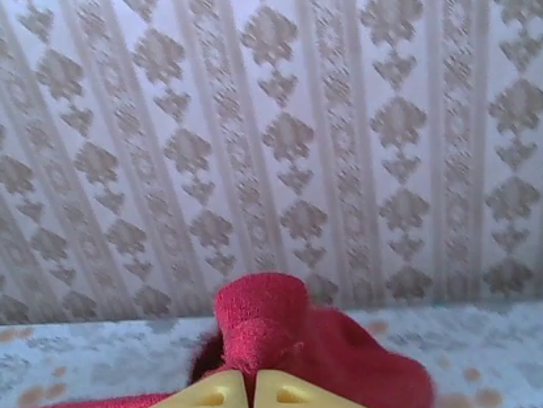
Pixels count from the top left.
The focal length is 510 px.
the spot at pixel 50,286 vs the spot at pixel 43,85 nearer camera ... The spot at pixel 43,85
estimated depth of the spot at pixel 310,85 ... 63.7 cm
distance between the spot at pixel 310,85 and the spot at pixel 190,33 ... 15.9 cm
measured depth of the spot at pixel 43,75 ... 65.9 cm
the spot at pixel 391,340 depth ... 74.1 cm
the spot at pixel 50,286 ↔ the spot at pixel 43,75 distance ... 39.4 cm
